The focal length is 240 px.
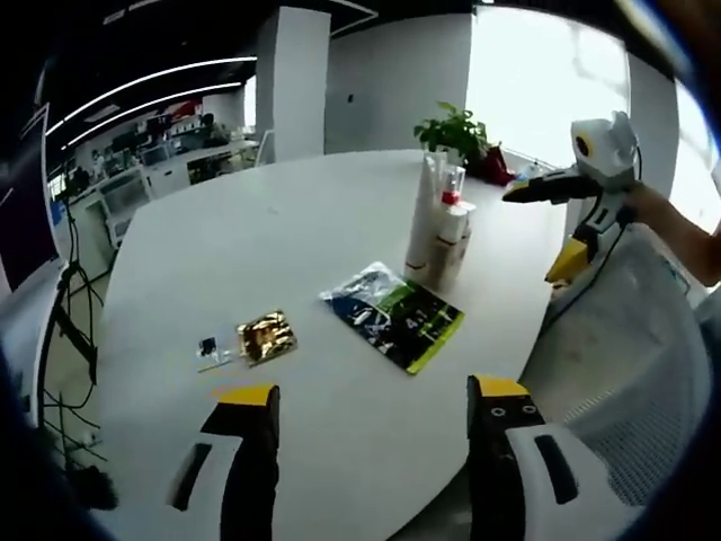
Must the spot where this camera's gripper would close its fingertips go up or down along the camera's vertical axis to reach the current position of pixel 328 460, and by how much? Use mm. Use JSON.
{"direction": "down", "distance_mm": 110}

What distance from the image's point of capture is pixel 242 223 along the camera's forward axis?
1.587 ft

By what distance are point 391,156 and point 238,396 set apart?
1405 mm

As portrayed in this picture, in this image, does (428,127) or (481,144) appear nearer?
(481,144)

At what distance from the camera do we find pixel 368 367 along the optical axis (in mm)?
234

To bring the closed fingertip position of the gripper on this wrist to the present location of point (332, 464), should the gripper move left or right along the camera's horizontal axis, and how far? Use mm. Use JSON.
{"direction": "left", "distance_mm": 24}

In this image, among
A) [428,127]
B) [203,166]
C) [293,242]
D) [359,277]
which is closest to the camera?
[359,277]

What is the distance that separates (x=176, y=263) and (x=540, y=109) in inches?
108.32

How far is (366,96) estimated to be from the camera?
2628mm

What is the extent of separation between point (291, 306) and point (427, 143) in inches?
41.69

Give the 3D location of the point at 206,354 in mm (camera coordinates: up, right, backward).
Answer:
(-98, -185, -221)

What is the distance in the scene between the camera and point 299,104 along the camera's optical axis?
227.0cm

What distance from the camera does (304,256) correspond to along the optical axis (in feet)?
1.283

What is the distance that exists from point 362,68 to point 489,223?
10.757 ft

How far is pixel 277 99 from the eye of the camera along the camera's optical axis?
206.8 centimetres

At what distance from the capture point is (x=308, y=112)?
2.406 metres

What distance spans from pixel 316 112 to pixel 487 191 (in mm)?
2580

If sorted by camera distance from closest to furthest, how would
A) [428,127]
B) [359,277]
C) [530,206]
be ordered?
[359,277] → [530,206] → [428,127]

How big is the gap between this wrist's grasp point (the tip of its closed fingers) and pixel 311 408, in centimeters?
11.4

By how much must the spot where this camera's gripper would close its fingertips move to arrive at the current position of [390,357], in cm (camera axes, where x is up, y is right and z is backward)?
(-4.3, 3.0, -11.9)

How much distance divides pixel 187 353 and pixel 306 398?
0.526ft

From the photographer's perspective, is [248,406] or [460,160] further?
[460,160]

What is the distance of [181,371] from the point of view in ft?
0.641

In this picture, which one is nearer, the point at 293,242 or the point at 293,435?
the point at 293,435

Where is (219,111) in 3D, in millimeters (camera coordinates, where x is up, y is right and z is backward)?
(3880, -3552, -4009)

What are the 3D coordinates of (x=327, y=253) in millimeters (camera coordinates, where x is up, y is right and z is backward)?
(30, -64, -402)

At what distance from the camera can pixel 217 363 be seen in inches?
8.46
